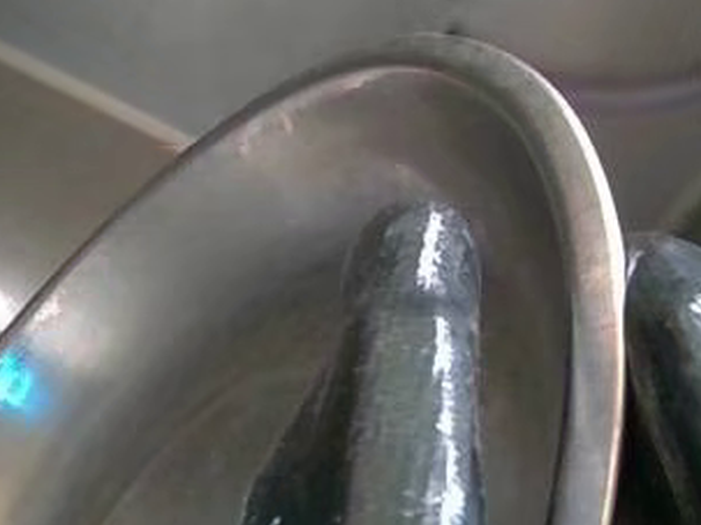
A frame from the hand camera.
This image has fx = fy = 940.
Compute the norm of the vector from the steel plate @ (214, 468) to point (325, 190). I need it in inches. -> Roughly 2.4 inches.
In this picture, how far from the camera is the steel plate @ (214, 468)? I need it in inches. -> Roughly 7.4 inches.
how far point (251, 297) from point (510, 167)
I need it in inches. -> Roughly 3.6 inches.
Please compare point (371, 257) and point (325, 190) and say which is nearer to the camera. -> Point (371, 257).
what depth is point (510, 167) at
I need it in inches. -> Roughly 4.7 inches.
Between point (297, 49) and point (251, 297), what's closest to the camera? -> Point (251, 297).
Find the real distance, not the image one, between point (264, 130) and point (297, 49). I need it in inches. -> Roughly 10.6 inches.
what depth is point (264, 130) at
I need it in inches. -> Roughly 7.7 inches.
